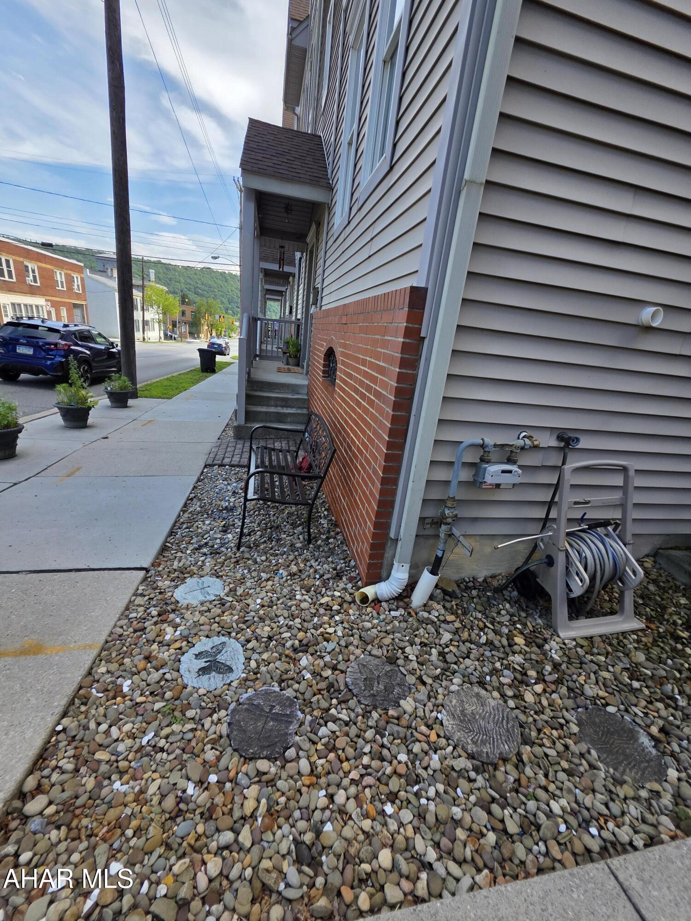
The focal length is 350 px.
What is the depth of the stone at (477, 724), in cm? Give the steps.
Edges: (443, 724), (519, 724)
True size ~ 29.6 cm
Apparent size = 519 - 443 = 76 px
Distance from the camera = focal length * true size / apparent size = 350 * 29.6 / 76 = 136.3 cm
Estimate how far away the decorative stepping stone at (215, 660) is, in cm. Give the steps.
Edges: (180, 662), (243, 662)
True size ~ 27.1 cm
Apparent size = 243 - 180 = 63 px
Distance from the camera = focal length * true size / apparent size = 350 * 27.1 / 63 = 150.6 cm
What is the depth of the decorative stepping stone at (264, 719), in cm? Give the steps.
Edges: (227, 721), (300, 721)
True size ~ 27.0 cm
Apparent size = 300 - 227 = 73 px
Distance from the camera = focal length * true size / apparent size = 350 * 27.0 / 73 = 129.5 cm
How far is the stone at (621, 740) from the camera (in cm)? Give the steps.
Edges: (576, 714), (666, 775)
True size ~ 41.2 cm
Apparent size = sqrt((666 - 576)**2 + (775 - 714)**2) = 109 px
Distance from the camera = focal length * true size / apparent size = 350 * 41.2 / 109 = 132.3 cm
